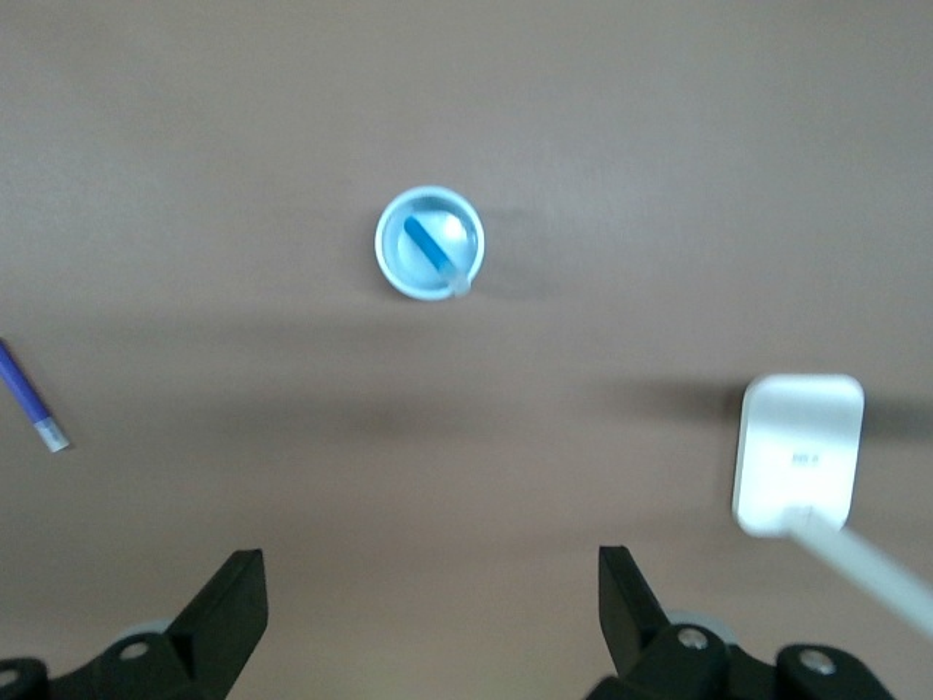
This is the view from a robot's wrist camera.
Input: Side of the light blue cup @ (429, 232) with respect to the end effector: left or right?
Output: Left.
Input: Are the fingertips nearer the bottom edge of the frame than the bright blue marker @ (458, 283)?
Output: Yes.
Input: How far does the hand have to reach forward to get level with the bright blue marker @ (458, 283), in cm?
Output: 31.4 cm.
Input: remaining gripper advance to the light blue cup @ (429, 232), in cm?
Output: 40.0 cm.
